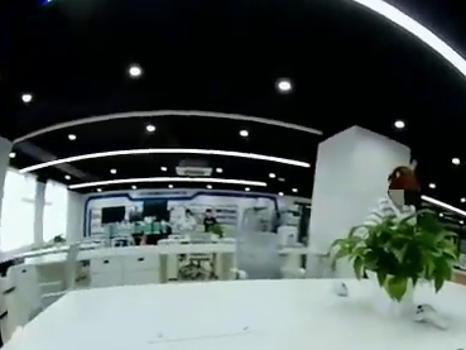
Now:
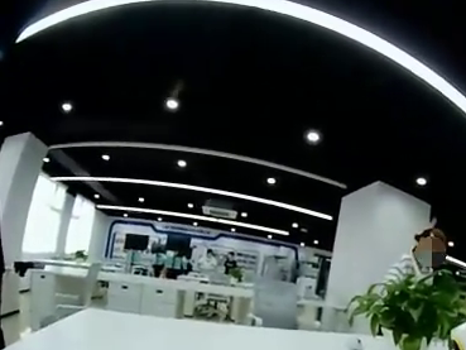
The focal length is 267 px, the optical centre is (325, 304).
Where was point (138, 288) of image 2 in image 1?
[119, 260]
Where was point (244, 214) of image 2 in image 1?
[219, 169]
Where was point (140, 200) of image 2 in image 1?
[112, 172]
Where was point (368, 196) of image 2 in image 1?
[345, 141]
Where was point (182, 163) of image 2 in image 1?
[151, 128]
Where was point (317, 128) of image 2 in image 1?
[288, 76]
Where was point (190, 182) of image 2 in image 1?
[161, 146]
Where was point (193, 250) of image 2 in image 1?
[171, 213]
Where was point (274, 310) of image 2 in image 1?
[257, 262]
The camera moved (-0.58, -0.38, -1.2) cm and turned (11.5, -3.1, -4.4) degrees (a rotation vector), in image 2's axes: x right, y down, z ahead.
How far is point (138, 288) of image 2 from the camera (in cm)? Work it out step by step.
Match in image 1: (119, 260)
Lens distortion: too large to triangulate
Depth by eye: about 204.6 cm
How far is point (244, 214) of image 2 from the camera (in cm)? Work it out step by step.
Match in image 1: (219, 169)
Lens distortion: too large to triangulate
Depth by eye: about 475.9 cm
